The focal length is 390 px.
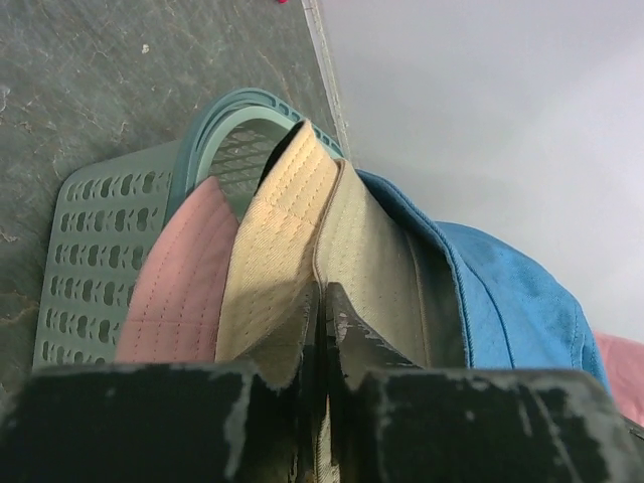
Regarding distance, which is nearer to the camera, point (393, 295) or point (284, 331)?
point (284, 331)

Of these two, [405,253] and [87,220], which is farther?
[87,220]

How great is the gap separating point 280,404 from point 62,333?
26.4cm

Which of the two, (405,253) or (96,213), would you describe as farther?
(96,213)

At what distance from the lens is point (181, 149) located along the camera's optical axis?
0.191m

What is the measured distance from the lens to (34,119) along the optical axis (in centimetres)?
27.7

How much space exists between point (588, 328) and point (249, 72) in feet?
1.457

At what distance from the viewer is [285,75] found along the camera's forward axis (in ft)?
1.821

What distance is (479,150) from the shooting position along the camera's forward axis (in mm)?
634

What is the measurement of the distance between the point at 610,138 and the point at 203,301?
62.7 cm

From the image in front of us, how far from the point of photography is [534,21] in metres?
0.512

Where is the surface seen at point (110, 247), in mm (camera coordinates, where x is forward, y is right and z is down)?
(233, -130, 4)

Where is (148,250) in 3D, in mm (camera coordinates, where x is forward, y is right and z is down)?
(213, -98, 5)

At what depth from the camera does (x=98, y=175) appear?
0.851 ft

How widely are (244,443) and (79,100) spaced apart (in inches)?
14.04

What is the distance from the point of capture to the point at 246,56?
1.575 ft

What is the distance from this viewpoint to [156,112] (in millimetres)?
367

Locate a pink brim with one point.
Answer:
(176, 287)
